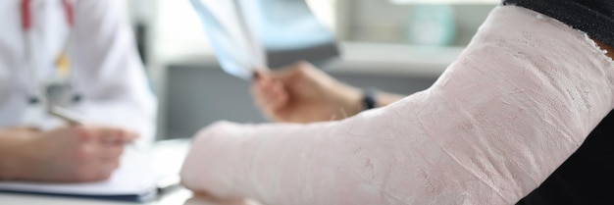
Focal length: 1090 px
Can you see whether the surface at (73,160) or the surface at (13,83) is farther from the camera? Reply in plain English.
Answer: The surface at (13,83) is deeper.
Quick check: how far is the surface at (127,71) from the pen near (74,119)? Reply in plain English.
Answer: Roughly 0.60 m.
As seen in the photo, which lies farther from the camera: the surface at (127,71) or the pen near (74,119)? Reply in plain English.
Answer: The surface at (127,71).
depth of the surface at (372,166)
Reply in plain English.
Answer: Roughly 1.02 m from the viewpoint.
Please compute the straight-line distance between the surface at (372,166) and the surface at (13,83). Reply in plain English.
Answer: About 0.90 m.
